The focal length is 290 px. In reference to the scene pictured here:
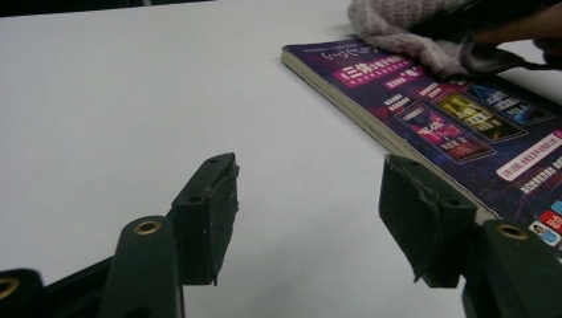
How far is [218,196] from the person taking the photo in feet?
0.260

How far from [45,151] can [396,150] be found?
8.68 inches

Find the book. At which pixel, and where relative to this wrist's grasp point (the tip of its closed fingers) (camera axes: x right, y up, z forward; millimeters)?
(449, 113), offset (124, 43, 113)

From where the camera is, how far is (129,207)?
0.488 ft

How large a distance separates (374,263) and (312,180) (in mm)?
57

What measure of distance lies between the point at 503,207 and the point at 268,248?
13.4 centimetres

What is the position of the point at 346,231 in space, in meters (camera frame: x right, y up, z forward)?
(0.035, -0.038, 0.151)

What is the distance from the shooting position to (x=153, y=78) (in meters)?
0.236

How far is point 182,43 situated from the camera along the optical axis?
0.285 metres

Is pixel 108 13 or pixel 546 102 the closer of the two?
pixel 546 102

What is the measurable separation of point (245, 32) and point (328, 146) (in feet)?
0.634

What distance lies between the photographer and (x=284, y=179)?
17.3cm

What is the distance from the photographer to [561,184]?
7.04 inches

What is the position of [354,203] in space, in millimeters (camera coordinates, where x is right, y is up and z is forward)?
(43, -26, 165)

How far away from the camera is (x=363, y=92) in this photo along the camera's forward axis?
0.228m

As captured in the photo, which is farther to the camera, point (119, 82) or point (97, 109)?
point (119, 82)

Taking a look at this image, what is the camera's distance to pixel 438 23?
11.14 inches

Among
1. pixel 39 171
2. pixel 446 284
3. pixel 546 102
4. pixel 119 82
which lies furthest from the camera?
pixel 546 102
